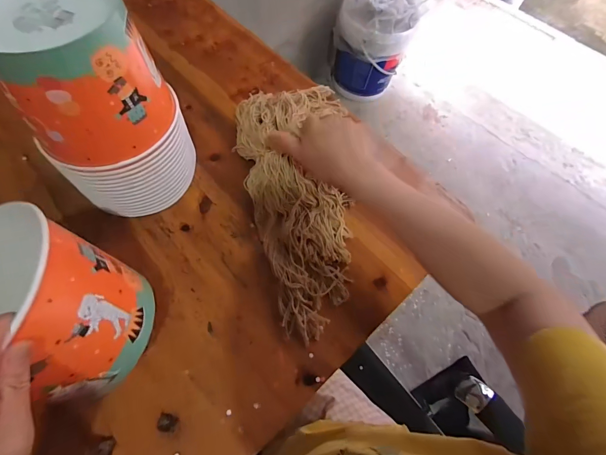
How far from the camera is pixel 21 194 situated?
48.2 centimetres

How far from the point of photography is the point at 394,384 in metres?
0.646

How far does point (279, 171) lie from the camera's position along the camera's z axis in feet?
1.531

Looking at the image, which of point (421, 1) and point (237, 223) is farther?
point (421, 1)

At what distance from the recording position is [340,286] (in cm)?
44.1

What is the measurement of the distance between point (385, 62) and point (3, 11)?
1.225 meters

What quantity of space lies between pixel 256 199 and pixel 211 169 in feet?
0.318

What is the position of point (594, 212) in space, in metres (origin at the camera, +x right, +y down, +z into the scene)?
(1.110, -0.062, 1.271)

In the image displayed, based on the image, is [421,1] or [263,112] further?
[421,1]

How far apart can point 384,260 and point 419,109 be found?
1.230m

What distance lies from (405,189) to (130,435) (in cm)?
38.9

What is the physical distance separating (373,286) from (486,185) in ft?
3.713

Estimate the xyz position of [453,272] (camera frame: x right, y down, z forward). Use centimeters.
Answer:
(16.0, 4.6, 36.0)

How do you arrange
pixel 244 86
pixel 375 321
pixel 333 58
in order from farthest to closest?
pixel 333 58 > pixel 244 86 > pixel 375 321

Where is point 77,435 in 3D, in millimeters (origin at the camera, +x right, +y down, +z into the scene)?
(-230, 211, 364)

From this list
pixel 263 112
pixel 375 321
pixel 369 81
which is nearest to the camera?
pixel 375 321

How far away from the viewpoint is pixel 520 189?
132.6 cm

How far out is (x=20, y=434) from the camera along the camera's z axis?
219mm

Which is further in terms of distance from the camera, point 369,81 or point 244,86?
point 369,81

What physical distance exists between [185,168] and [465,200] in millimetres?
1239

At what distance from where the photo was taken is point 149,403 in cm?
38.5

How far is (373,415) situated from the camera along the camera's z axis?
1.812ft

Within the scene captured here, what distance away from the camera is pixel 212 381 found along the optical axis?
1.308 ft
